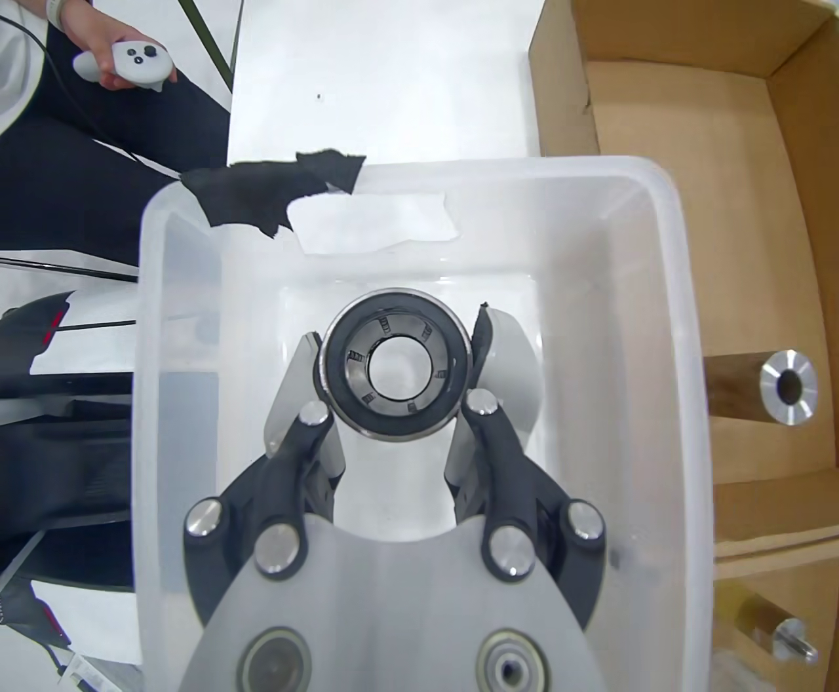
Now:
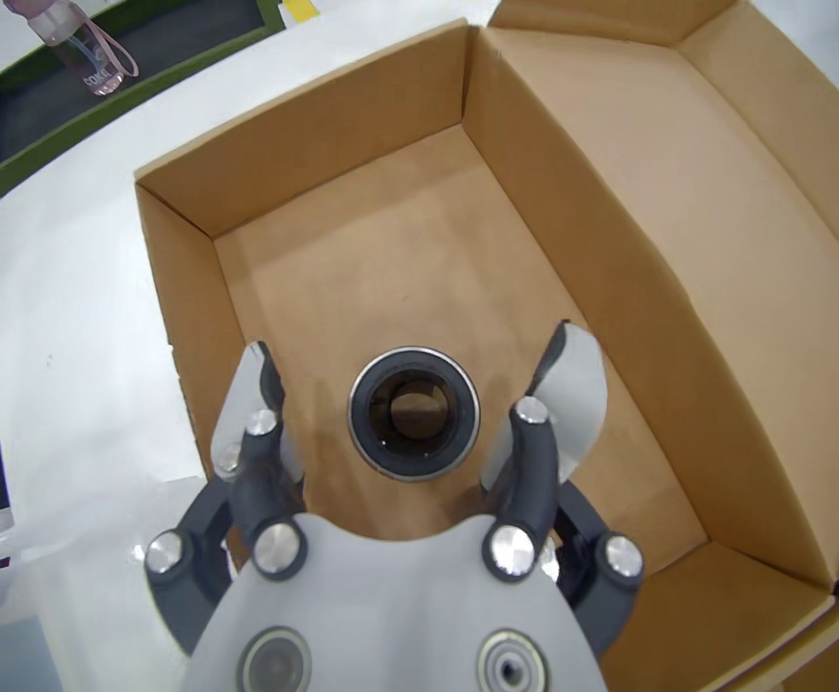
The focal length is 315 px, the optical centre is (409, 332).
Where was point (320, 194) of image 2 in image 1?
[639, 69]
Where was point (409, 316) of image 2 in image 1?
[692, 203]
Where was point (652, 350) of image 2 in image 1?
out of view
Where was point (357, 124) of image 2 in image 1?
[716, 28]
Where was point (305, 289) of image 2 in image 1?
[609, 140]
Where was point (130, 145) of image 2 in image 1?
out of view
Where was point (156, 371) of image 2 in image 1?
[442, 151]
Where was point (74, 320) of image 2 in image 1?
[357, 72]
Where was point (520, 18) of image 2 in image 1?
out of view
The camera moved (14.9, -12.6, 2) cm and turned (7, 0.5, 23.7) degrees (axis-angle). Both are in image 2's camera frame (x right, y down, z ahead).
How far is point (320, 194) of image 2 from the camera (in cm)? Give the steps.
Match in image 1: (639, 69)
Lens distortion: too large to triangulate
Depth by eye ≈ 22.5 cm
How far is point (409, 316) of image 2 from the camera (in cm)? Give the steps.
Match in image 1: (692, 203)
Lens distortion: too large to triangulate
Depth by eye ≈ 19.9 cm
